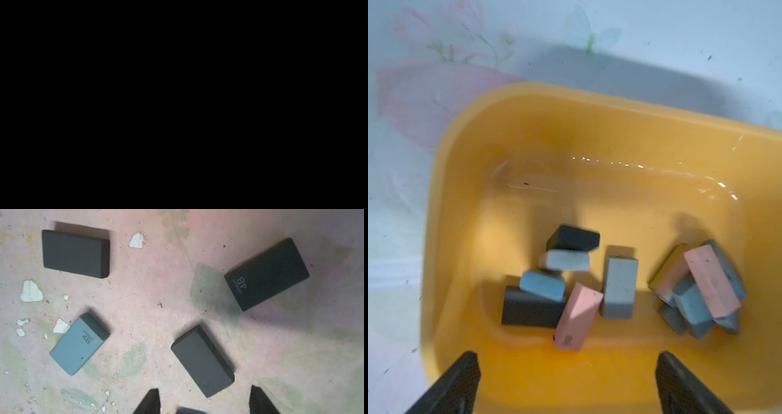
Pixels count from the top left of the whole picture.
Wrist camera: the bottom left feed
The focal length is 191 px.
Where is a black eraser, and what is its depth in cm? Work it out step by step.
Location: (202, 364)
Opposite edges: (183, 333), (223, 389)
Apparent size = √((223 - 183)² + (389 - 333)²) = 69 px
Actual size ≈ 4.6 cm
Depth = focal length · actual size / apparent size = 191 · 4.6 / 69 = 12.7 cm
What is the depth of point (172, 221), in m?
0.13
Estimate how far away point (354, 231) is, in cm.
11.2
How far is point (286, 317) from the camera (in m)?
0.13
